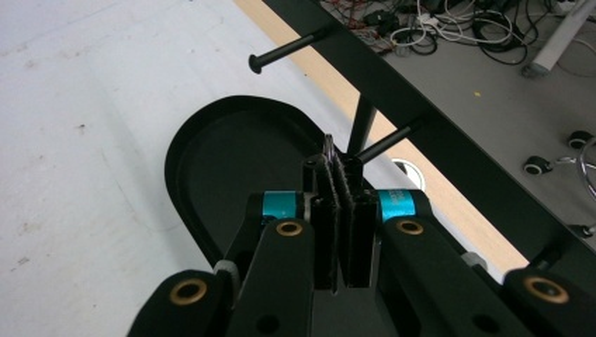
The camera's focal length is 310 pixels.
Operator: Find the distance between the point at column 166, row 138 and the black rack near column 406, row 97.
(a) 42.3cm
(b) 28.0cm
(c) 18.5cm
Robot: (b) 28.0cm
Operator: Quick check: how far is the point at column 433, row 285 from the point at column 367, row 82?
(a) 29.1cm
(b) 17.9cm
(c) 11.0cm
(d) 6.8cm
Robot: (c) 11.0cm
Operator: How far from the point at column 444, row 219 is the point at column 409, row 35?
(a) 127.6cm
(b) 68.6cm
Robot: (a) 127.6cm
Operator: Based on this photo, what's the distance between the point at column 139, row 200 and the point at column 96, row 98?
(a) 10.0cm
(b) 14.9cm
Robot: (b) 14.9cm
Operator: Find the distance between the black rack near column 406, row 97 and the camera.
(a) 7.4cm
(b) 12.9cm
Robot: (b) 12.9cm
Operator: Which is at less depth: the point at column 139, row 200 or the point at column 367, row 82?
(a) the point at column 367, row 82
(b) the point at column 139, row 200
Robot: (a) the point at column 367, row 82
Operator: Tell me the distance from the viewpoint to the point at column 433, row 285.
(a) 2.5cm
(b) 5.4cm
Robot: (b) 5.4cm
